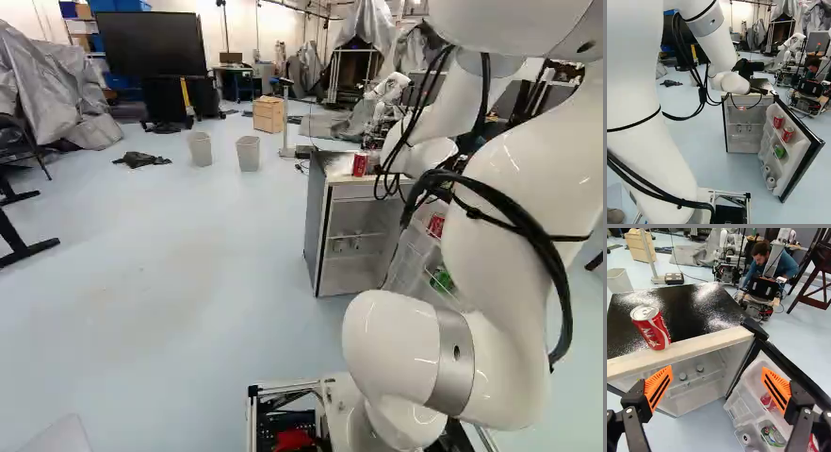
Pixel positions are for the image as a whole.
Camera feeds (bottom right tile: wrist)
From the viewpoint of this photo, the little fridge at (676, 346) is 0.32m away.
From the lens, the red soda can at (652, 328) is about 0.26m away.
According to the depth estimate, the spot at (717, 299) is 0.49m from the camera.
